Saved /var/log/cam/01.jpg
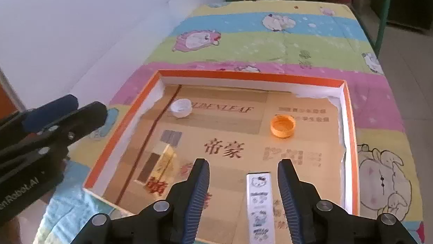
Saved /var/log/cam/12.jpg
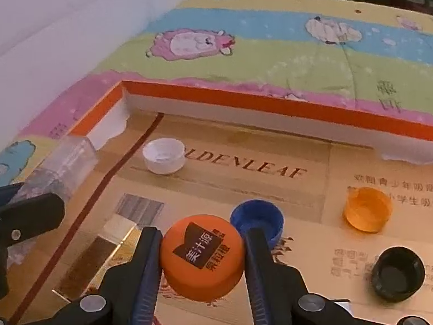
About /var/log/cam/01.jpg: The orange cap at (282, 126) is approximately 32 mm in width.
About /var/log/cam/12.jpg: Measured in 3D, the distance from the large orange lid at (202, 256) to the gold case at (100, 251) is 93 mm.
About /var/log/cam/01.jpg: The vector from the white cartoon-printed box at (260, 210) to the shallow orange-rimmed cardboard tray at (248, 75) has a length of 190 mm.
